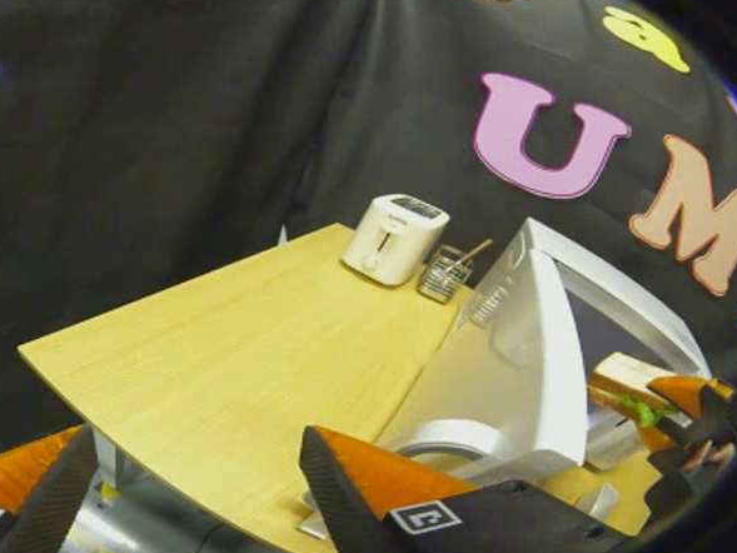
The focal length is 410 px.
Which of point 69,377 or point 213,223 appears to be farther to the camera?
point 213,223

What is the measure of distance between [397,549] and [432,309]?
70.2 cm

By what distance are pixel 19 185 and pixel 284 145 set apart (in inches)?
22.09

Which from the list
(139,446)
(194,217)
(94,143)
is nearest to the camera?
(139,446)

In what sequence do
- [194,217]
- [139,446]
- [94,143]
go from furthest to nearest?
1. [194,217]
2. [94,143]
3. [139,446]

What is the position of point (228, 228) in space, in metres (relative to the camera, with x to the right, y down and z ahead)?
(-0.290, -0.118, 0.797)

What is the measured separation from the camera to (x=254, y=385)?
413 mm

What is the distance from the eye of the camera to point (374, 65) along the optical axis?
0.806 metres

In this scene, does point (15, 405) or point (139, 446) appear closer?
point (139, 446)

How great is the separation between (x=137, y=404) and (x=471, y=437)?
0.306 meters

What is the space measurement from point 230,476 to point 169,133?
532 millimetres

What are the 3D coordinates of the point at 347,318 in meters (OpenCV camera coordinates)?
(-0.032, 0.073, 0.618)

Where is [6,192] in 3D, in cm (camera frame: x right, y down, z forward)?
(-41.3, -12.7, 31.9)

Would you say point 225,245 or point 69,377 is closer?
point 69,377

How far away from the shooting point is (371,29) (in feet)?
2.521

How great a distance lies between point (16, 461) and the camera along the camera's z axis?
7.0 centimetres

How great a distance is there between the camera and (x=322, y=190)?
94.9 centimetres

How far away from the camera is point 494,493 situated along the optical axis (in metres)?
0.092

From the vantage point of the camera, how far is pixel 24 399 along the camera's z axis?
50.2cm

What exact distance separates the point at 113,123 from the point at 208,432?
0.455 metres

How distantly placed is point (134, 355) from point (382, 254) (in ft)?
1.509

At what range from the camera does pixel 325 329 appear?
0.567 m

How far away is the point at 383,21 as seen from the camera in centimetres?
75.4
